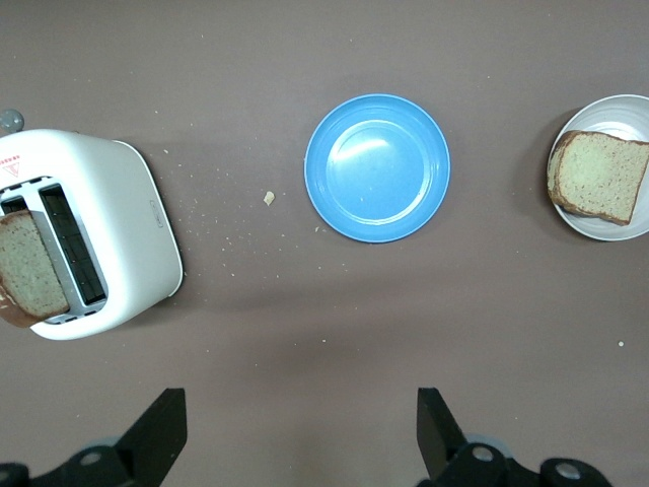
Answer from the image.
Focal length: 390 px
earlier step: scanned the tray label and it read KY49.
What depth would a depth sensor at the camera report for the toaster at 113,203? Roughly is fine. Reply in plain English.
I'd say 42 cm.

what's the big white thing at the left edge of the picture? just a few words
a white toaster

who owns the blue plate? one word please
unknown

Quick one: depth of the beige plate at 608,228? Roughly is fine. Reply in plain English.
Estimated at 55 cm.

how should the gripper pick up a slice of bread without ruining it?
grip it gently by the crust edges so the soft middle doesn't get squashed or torn.

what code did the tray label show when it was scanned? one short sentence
the tray label read KY49.

